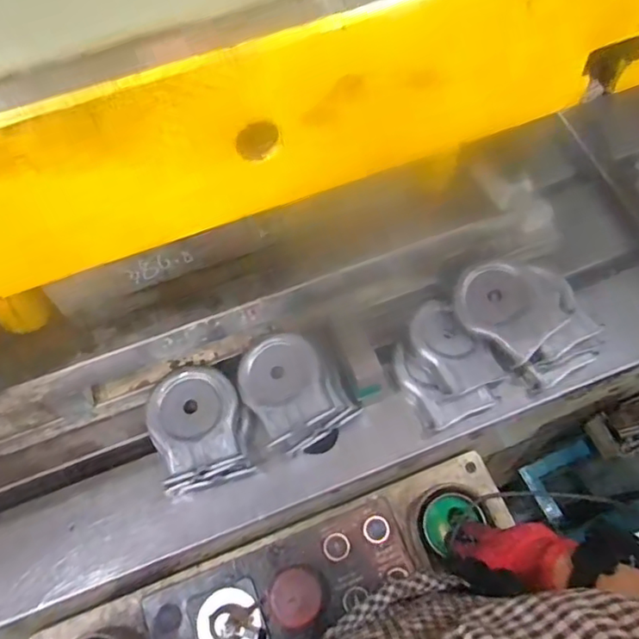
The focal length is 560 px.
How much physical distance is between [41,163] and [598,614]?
337mm

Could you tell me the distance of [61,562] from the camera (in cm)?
59.4

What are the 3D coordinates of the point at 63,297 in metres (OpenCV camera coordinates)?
(-0.251, -0.022, 0.553)

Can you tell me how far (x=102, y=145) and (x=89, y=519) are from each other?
0.497 meters

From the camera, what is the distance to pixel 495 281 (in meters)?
0.658

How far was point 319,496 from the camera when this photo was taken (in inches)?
25.06

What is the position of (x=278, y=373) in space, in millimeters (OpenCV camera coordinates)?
(-46, 61, 635)

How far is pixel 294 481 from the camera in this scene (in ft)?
2.096

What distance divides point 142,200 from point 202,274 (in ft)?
0.972

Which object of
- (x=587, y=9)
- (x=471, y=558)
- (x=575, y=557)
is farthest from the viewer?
(x=471, y=558)

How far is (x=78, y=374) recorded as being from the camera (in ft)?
1.937

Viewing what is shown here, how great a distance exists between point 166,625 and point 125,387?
0.265 m

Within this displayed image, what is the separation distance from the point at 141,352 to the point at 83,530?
202 millimetres

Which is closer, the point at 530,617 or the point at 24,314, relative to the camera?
the point at 530,617

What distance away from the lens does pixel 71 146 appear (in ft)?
0.782

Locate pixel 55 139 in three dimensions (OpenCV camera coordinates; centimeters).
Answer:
(-10.9, -7.5, 23.4)

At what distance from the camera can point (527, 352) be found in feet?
2.031

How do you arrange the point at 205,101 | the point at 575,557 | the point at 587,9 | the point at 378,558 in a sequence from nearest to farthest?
the point at 205,101, the point at 587,9, the point at 575,557, the point at 378,558

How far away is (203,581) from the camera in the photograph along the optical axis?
2.099ft

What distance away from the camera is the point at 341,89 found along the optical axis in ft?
0.873

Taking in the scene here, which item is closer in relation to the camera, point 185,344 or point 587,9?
point 587,9

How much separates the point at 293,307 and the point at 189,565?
314 mm
